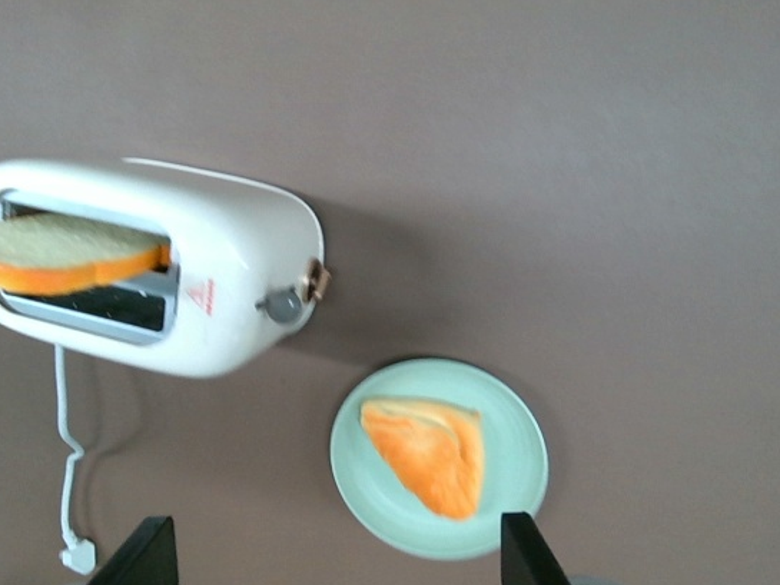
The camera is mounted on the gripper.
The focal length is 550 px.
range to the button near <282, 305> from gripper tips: 0.234 metres
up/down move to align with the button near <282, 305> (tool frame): up 0.035 metres
